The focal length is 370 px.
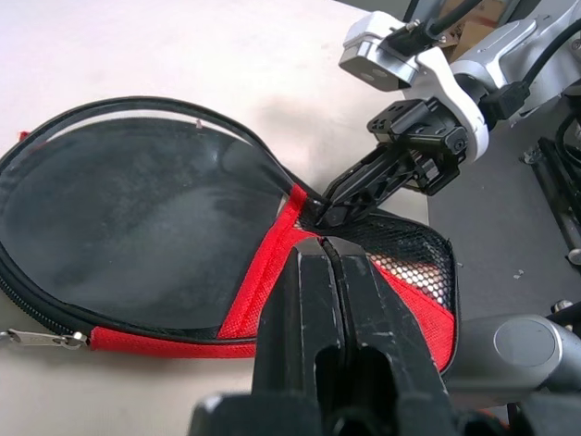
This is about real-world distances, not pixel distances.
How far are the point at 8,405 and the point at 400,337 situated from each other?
0.166 m

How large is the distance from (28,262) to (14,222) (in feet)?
0.086

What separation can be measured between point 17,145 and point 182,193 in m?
0.094

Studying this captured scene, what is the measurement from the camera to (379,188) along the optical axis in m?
0.224

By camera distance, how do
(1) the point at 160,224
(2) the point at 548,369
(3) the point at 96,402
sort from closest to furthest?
(3) the point at 96,402
(1) the point at 160,224
(2) the point at 548,369

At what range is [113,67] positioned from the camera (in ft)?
1.096

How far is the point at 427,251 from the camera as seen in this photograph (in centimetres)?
22.3

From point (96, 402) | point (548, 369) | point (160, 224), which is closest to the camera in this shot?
point (96, 402)

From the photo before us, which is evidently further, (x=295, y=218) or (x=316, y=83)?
(x=316, y=83)

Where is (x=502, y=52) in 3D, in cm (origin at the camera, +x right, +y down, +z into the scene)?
(12.8, -10.0, 21.6)

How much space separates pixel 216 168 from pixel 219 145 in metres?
0.019

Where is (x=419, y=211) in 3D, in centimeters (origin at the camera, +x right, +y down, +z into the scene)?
(10.2, -0.5, 28.8)

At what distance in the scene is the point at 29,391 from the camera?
0.492 feet

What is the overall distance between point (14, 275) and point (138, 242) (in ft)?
0.181

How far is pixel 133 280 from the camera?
177 mm

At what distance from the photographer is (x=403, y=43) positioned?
0.189 meters

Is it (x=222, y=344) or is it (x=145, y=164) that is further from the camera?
(x=145, y=164)

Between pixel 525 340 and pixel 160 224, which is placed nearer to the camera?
pixel 160 224

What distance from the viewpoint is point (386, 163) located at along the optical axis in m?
0.222

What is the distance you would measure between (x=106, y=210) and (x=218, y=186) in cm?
6.6

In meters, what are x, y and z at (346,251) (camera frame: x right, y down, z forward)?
(0.013, 0.008, 0.083)

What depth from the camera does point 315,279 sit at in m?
0.072

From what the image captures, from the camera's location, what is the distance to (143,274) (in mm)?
181
